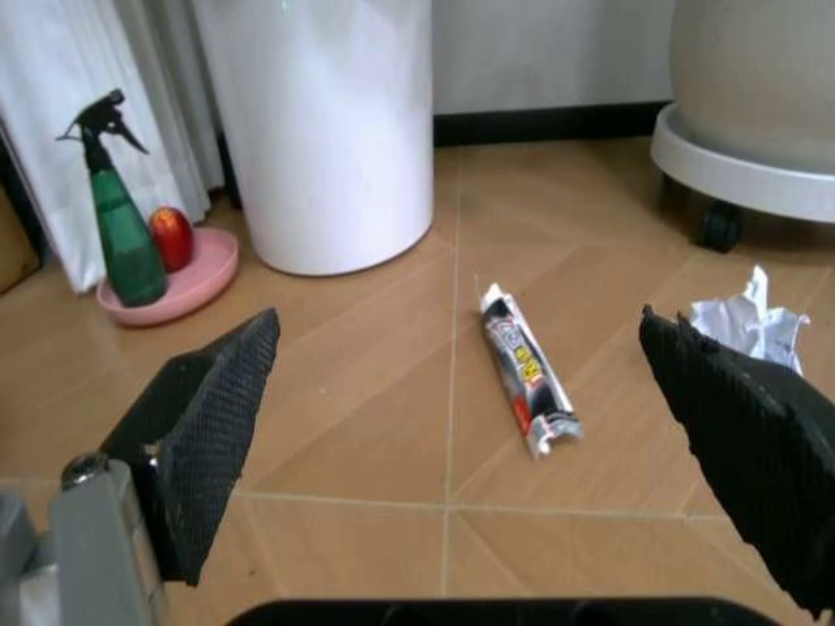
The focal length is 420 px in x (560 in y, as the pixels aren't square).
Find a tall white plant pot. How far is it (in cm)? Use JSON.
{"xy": [322, 81], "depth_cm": 55.4}
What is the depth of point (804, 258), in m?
0.614
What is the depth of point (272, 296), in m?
0.656
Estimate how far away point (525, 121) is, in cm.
103.0
